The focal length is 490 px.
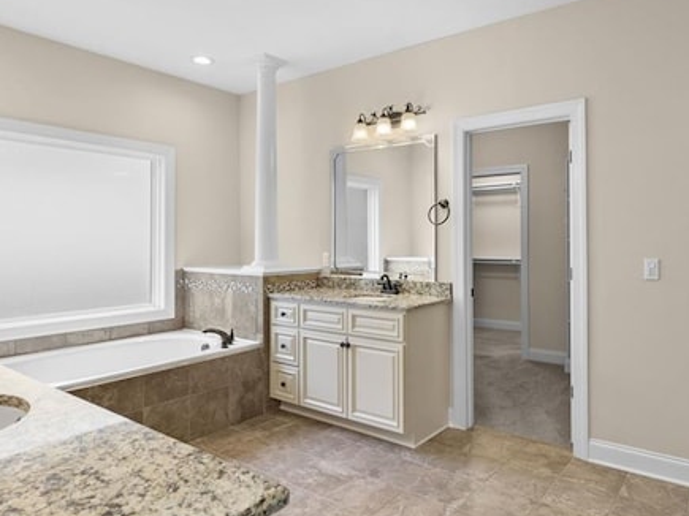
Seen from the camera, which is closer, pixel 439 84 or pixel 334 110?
pixel 439 84

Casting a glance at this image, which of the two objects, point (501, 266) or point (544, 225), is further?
point (501, 266)

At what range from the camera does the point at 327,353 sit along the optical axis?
11.0ft

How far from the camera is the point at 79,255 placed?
155 inches

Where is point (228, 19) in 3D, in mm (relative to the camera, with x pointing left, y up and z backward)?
(729, 1532, -3178)

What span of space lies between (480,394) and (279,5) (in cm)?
321

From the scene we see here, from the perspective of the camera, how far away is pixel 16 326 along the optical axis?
355 cm

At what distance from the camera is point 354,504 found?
95.5 inches

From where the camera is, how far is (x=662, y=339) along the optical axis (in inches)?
97.8

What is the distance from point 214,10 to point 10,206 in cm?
196

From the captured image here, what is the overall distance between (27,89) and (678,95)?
4059mm

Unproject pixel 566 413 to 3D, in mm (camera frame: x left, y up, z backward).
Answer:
(-1610, -1126, -3459)

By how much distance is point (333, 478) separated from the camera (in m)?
2.69

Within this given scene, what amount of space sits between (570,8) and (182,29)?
8.17ft

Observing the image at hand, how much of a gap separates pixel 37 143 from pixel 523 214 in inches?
168

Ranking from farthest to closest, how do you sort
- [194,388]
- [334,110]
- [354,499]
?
[334,110]
[194,388]
[354,499]

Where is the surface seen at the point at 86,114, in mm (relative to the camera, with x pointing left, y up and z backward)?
(1892, 1069, -3810)

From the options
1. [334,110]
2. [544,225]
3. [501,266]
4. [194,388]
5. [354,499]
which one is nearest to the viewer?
[354,499]

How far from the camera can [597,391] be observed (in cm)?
272

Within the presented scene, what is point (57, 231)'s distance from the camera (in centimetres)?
382

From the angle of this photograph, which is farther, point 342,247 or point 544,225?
point 544,225

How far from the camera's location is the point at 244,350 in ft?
11.9

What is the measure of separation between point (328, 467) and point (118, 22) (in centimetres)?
307
